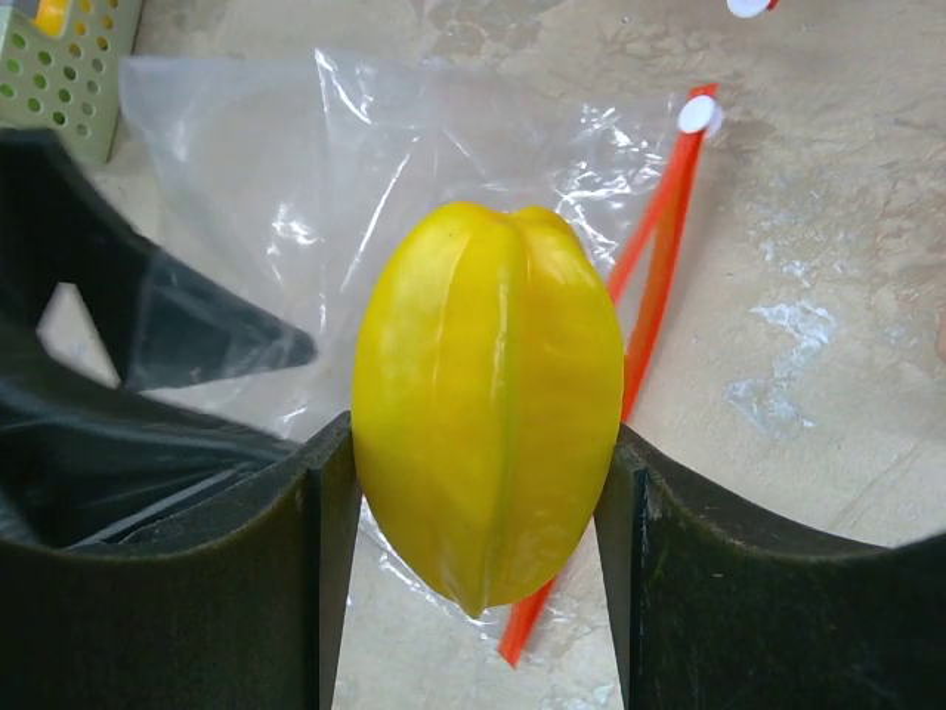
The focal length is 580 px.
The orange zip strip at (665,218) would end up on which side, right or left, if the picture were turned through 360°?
Right

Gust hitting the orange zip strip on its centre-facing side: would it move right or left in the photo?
Right

